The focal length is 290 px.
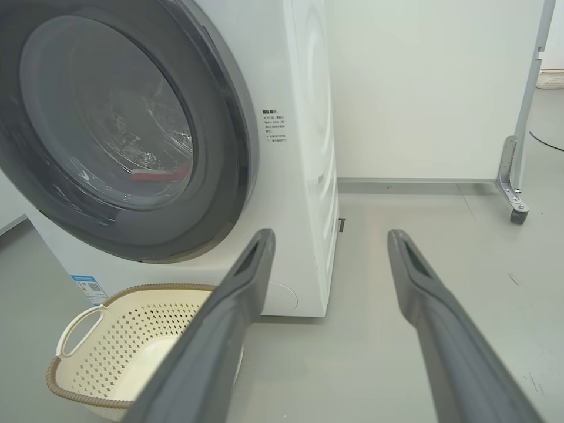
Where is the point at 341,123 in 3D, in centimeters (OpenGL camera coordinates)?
(18.9, 28.5, -91.3)

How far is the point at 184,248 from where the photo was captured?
492 mm

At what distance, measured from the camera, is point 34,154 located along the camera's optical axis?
498mm

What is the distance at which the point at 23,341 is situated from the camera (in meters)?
0.713

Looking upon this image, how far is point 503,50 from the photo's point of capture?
0.680 m

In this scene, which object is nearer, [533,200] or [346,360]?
[346,360]

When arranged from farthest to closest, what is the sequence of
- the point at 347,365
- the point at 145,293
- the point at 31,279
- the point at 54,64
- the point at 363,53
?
1. the point at 31,279
2. the point at 363,53
3. the point at 145,293
4. the point at 347,365
5. the point at 54,64

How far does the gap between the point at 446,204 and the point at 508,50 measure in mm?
475

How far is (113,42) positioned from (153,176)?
0.745 feet

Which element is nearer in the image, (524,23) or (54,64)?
(54,64)

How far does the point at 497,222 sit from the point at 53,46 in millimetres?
1082

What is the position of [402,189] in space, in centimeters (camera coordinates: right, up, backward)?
(45.1, 8.4, -105.2)

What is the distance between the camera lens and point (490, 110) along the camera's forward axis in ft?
2.525

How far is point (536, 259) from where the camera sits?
66.5 centimetres

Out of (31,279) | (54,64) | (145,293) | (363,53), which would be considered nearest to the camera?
(54,64)

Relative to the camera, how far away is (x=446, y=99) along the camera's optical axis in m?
0.787

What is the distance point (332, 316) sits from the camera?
0.626 meters

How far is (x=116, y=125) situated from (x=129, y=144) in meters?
0.037

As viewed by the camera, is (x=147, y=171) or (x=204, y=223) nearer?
(x=204, y=223)

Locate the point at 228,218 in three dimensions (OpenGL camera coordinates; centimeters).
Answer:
(-7.8, -1.0, -43.7)

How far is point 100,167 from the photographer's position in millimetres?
550

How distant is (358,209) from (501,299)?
19.53 inches

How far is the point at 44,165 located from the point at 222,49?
371mm
